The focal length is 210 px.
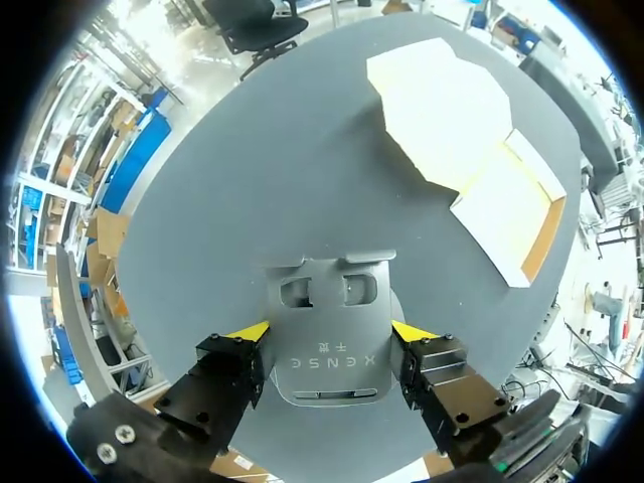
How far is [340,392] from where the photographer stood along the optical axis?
98mm

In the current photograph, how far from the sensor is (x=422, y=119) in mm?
180

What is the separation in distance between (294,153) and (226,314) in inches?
9.42

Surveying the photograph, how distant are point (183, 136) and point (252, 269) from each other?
70.90 inches

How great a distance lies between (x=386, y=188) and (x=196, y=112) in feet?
6.496

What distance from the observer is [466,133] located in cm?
19.0

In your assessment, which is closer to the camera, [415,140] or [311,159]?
[415,140]

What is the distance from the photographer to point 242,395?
2.38 inches

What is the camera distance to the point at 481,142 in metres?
0.196

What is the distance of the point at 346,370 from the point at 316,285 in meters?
0.048

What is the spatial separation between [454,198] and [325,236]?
6.87 inches

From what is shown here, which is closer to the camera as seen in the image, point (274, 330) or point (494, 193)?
point (274, 330)

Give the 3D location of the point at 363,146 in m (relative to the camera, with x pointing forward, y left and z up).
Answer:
(0.259, -0.043, 0.138)

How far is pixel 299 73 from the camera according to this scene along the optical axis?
29.4 cm

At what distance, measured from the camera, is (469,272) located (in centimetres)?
22.5

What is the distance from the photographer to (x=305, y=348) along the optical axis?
0.098 meters

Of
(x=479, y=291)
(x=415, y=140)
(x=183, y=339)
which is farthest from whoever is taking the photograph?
(x=183, y=339)

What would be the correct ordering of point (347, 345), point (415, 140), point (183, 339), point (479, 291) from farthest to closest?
point (183, 339) → point (479, 291) → point (415, 140) → point (347, 345)

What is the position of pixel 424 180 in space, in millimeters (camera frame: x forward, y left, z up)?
(245, -118, 88)

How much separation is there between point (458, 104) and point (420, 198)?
0.466 ft

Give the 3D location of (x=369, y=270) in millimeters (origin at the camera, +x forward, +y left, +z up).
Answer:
(104, -19, -11)

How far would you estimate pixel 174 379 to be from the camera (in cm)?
25.2
